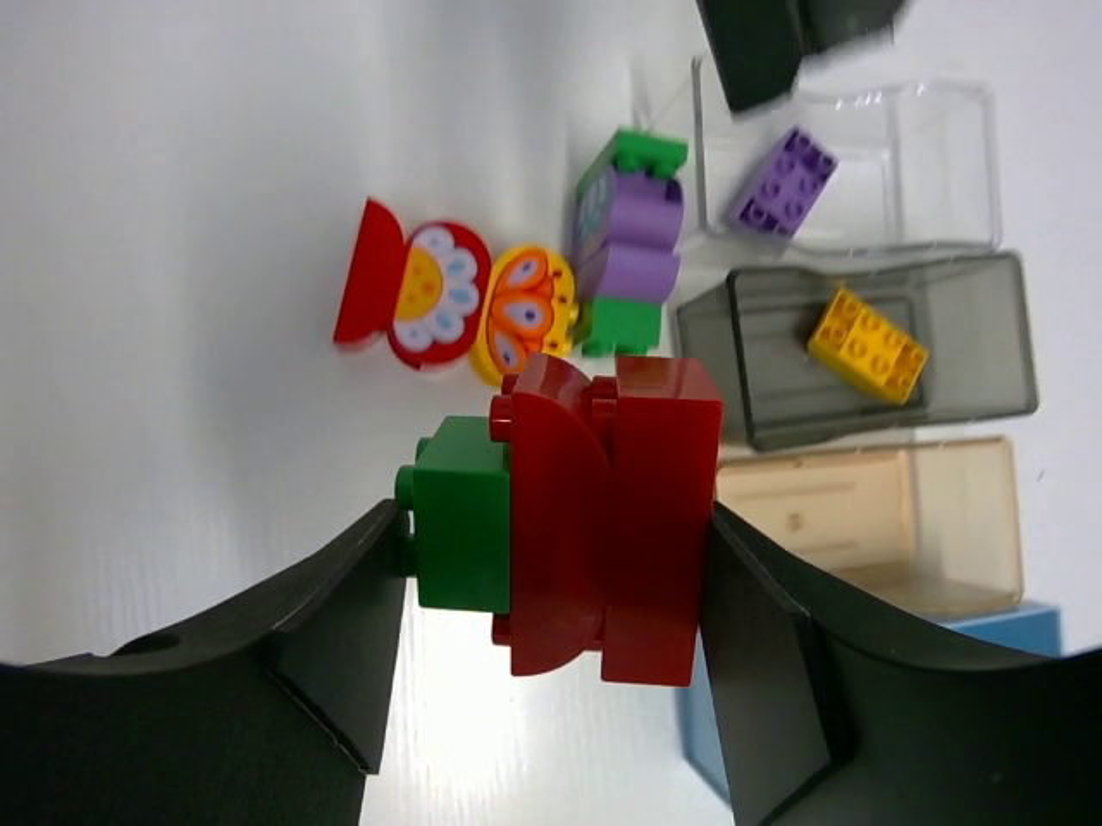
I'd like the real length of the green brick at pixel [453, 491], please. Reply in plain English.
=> Around 1.6 inches, longest side.
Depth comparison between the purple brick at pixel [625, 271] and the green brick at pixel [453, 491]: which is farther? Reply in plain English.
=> The purple brick is further.
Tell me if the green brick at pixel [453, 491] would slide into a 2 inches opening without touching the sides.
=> Yes.
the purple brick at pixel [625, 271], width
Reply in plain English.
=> Around 0.9 inches, I'd say.
